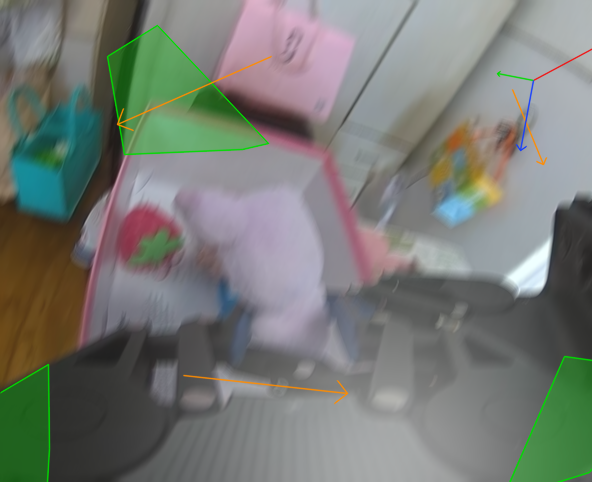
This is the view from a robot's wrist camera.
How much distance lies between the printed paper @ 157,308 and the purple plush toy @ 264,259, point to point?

approximately 18.4cm

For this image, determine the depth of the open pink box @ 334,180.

approximately 33.8cm

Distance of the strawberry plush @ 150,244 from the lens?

approximately 26.9cm

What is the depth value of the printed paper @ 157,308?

approximately 27.0cm

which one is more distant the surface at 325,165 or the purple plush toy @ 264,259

the surface at 325,165

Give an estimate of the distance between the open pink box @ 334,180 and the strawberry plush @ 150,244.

approximately 19.4cm

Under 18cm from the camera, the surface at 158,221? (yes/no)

no

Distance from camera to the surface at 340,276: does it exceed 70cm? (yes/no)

no

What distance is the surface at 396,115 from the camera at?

approximately 108.1cm

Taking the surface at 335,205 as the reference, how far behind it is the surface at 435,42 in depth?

approximately 52.7cm

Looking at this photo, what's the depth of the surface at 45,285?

approximately 78.0cm

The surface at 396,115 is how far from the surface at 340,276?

approximately 97.0cm

